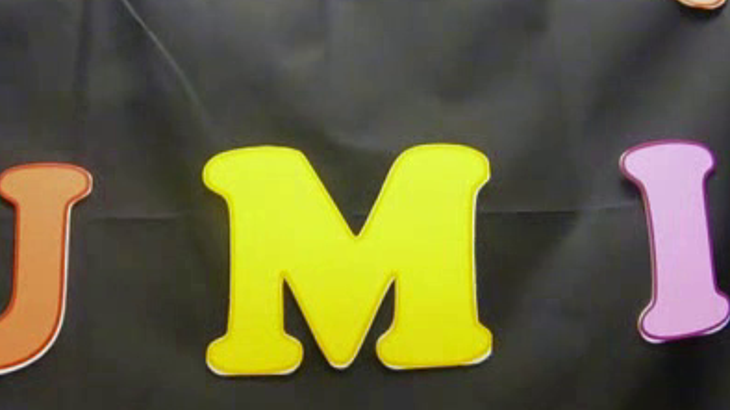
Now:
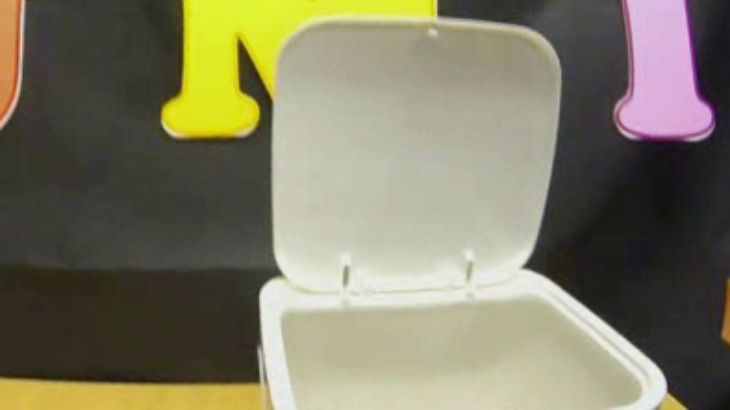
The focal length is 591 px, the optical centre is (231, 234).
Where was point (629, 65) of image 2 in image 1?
[652, 273]
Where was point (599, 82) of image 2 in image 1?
[624, 294]
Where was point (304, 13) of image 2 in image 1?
[348, 255]
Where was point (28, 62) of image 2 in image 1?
[72, 290]
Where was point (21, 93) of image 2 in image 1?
[64, 323]
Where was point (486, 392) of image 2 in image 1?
out of view
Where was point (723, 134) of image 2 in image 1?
out of view
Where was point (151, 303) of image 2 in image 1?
out of view
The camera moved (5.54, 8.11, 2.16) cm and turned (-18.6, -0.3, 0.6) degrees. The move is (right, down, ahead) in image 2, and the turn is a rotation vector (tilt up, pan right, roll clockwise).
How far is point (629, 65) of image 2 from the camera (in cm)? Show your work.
In image 1: (652, 273)
Lens distortion: too large to triangulate
Estimated depth ≈ 58.6 cm
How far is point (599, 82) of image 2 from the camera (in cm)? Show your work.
In image 1: (624, 294)
Lens distortion: too large to triangulate
Estimated depth ≈ 60.4 cm
